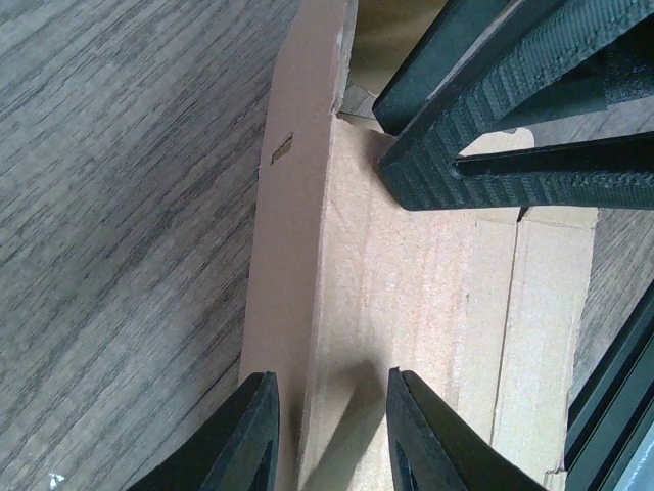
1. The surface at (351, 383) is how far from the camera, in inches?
The surface at (351, 383) sits about 3.6 inches away.
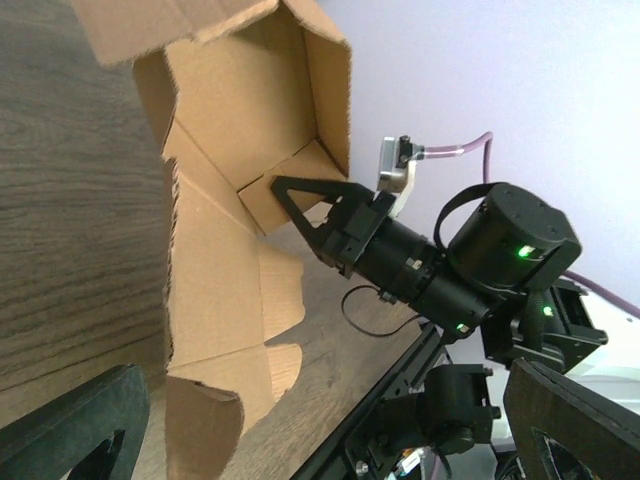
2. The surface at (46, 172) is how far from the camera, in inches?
The surface at (46, 172) sits about 12.5 inches away.
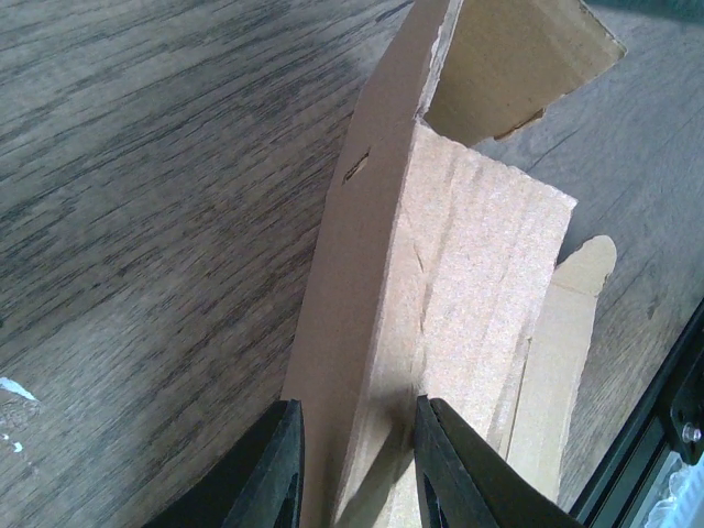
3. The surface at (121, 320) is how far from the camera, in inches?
The surface at (121, 320) sits about 5.5 inches away.
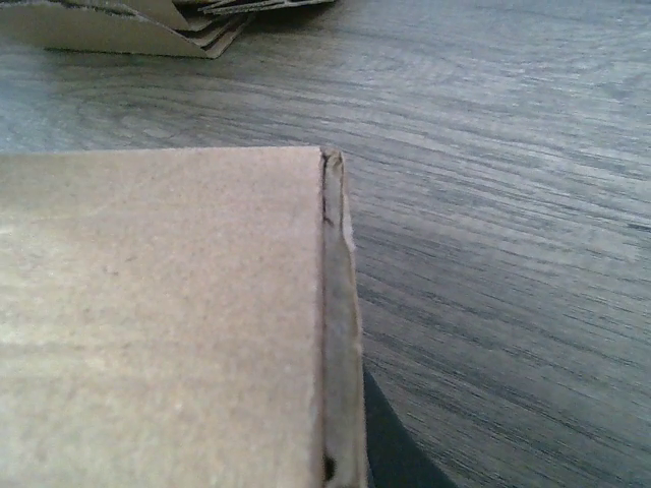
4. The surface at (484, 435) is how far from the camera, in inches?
The surface at (484, 435) sits about 4.5 inches away.
